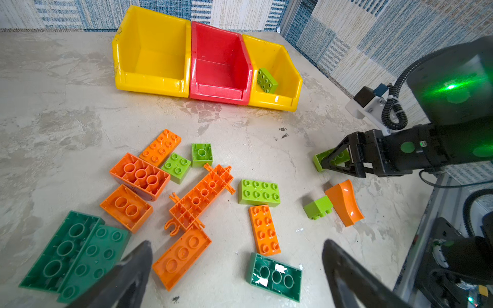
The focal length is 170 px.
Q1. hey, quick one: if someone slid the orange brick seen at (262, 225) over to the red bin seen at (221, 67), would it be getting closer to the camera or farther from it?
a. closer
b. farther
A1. b

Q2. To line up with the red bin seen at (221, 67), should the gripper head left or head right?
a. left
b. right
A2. a

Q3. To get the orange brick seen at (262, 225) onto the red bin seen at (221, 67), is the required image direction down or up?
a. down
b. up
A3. b

